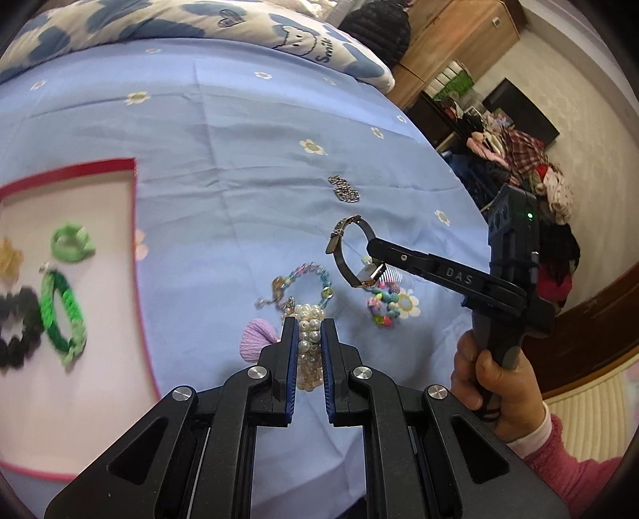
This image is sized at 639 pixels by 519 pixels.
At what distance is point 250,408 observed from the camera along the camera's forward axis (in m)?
0.066

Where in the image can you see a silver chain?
(344, 189)

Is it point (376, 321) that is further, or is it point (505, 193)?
point (376, 321)

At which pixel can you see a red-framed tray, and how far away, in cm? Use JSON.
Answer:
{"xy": [133, 223], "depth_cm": 19.4}

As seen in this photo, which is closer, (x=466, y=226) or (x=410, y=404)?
(x=410, y=404)

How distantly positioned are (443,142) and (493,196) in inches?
22.61

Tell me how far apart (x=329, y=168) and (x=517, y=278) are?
0.327 meters

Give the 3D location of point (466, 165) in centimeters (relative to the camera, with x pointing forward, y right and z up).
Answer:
(150.7, 122.4, 75.5)

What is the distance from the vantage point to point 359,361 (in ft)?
0.286

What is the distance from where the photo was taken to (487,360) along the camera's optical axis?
150mm

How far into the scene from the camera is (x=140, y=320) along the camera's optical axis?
0.522 ft

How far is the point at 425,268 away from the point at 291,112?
0.421 meters

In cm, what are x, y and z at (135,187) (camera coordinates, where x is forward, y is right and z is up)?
(21.1, -18.7, 8.2)

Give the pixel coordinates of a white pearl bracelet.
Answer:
(308, 339)

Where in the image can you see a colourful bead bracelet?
(385, 303)

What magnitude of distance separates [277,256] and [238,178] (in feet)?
0.378

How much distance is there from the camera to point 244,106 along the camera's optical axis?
14.51 inches

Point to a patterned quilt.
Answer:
[199, 20]

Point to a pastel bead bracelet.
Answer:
(307, 279)

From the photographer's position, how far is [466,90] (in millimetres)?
1426

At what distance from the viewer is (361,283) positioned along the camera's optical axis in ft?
0.734

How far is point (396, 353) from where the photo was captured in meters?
0.252
